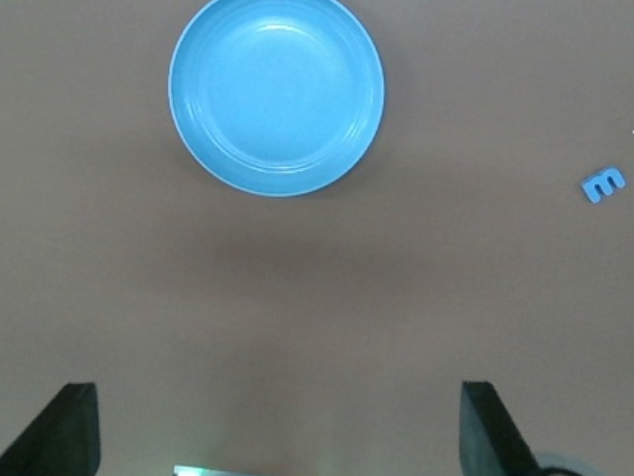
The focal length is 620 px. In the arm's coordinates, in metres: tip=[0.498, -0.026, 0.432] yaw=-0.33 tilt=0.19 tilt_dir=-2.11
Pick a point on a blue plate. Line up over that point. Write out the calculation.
Blue plate: pixel (274, 83)
Where the gripper would land: (326, 105)
Offset right in the image ≈ -0.049 m
Offset up in the image ≈ 0.021 m
Image right, in the arm's axes = (cos(yaw), sin(yaw)) = (cos(-0.33), sin(-0.33)) = (0.946, -0.324)
Image up, in the arm's axes = (-sin(yaw), cos(yaw)) = (0.324, 0.946)
Move = offset right × image right + offset up × image up = -0.049 × (0.946, -0.324) + 0.021 × (0.324, 0.946) = (-0.040, 0.036) m
New position = tip + move = (0.498, -0.026) + (-0.040, 0.036) = (0.458, 0.010) m
Distance to move = √((-0.040)² + 0.036²) = 0.054 m
Already lined up (within 0.02 m)? 0.054 ≥ 0.02, so no
